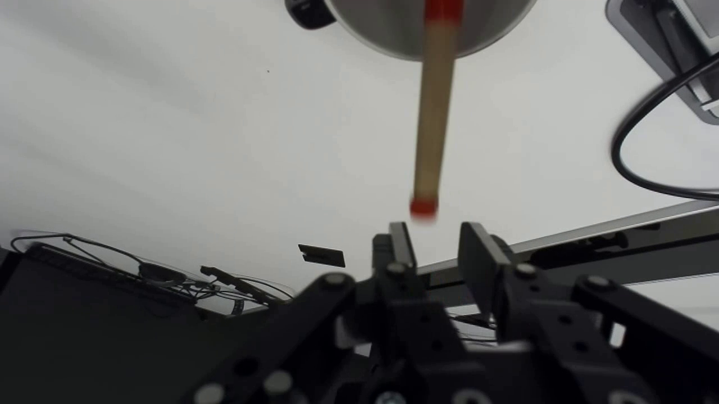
| less depth (point (x=704, y=184) vs point (x=208, y=229)) | Point (x=704, y=184). |
| real distance point (x=235, y=112) to point (x=208, y=229) | 360 millimetres. |
| point (x=552, y=268) z distance from camera | 617 millimetres. |
| point (x=435, y=323) depth from viewpoint | 95 millimetres. |
| Euclidean point (x=704, y=184)–point (x=617, y=262) | 232 millimetres. |
| range point (x=552, y=268) to point (x=435, y=323) | 592 millimetres. |
